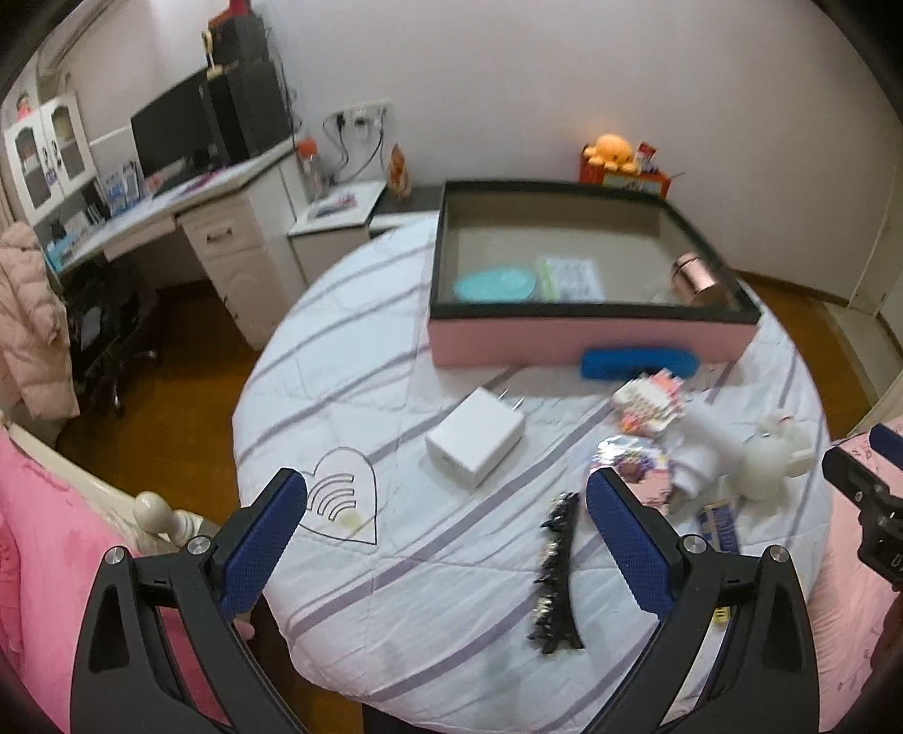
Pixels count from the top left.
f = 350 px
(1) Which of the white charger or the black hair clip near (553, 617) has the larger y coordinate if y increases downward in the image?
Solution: the black hair clip
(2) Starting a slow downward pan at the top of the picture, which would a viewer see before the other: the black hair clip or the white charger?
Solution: the white charger
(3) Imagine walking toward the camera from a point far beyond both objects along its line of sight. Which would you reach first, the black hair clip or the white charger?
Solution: the white charger
